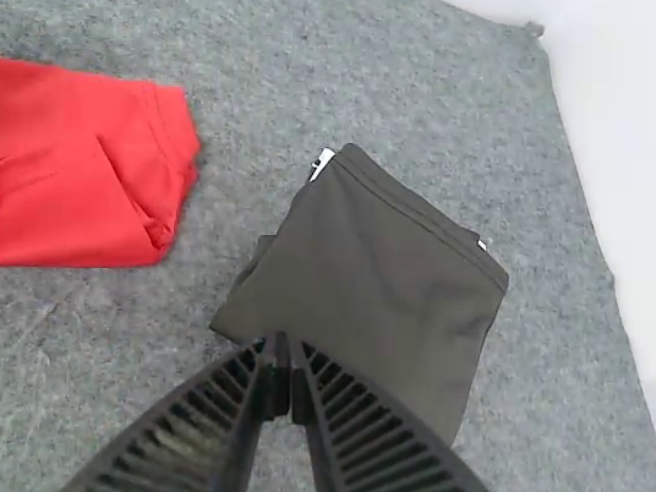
**Question:** Give me the range from the camera to point column 646, row 82. In metres, please. A rough figure will do. Just the number.
**Answer:** 0.52

**Question:** Calculate the distance from point column 268, row 360 to point column 492, row 93. In metres, please. A rough figure will do. Just the number.
**Answer:** 0.51

**Question:** Please tell me the depth of point column 492, row 93 as seen from the camera. In metres, please. A rough figure will do. Just the number.
**Answer:** 0.57

**Question:** How far into the scene is point column 411, row 156, counting from the camera? In metres, please. A rough figure will do. Just the number.
**Answer:** 0.48

**Question:** What's the depth to point column 54, row 403? In metres, please. A rough figure will do. Just the number.
**Answer:** 0.28

**Question:** Find the depth of point column 545, row 119. In metres, please. A rough figure will do. Just the number.
**Answer:** 0.59

**Question:** Guess how far point column 514, row 151 is from the lens. In metres, please. A rough figure will do. Just the number.
**Answer:** 0.55

